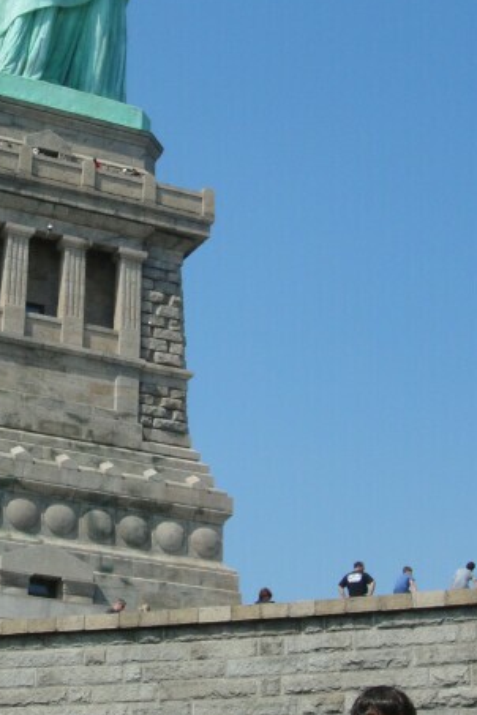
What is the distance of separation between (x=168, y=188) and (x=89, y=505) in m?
7.12

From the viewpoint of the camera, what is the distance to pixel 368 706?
642 cm

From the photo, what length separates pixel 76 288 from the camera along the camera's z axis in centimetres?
3198

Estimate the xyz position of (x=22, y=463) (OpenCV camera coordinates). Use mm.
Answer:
(-3730, 1830, 29471)

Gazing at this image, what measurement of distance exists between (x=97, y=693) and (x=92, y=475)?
13897 mm

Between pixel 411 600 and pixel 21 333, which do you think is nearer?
pixel 411 600

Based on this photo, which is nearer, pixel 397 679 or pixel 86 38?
pixel 397 679

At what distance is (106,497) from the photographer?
30.1 m

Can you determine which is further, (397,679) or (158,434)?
(158,434)

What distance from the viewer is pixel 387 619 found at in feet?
51.0

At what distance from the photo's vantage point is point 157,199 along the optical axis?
109 ft

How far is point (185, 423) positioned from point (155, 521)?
8.20ft

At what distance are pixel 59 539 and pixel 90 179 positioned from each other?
7305 mm

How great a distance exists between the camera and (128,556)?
2979cm

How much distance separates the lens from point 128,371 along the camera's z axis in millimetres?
31916

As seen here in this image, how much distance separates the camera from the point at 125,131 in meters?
34.6

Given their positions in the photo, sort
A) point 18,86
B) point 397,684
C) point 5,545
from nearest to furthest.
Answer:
point 397,684 < point 5,545 < point 18,86

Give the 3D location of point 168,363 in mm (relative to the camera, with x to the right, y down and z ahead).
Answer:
(-1345, 119, 32593)

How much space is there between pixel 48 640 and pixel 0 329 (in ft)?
49.1

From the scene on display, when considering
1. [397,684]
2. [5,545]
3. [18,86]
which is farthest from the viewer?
[18,86]

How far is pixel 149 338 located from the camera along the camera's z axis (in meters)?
32.6

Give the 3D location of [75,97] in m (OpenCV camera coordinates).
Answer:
(-3.34, -5.33, 34.49)

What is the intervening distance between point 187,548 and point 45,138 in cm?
859
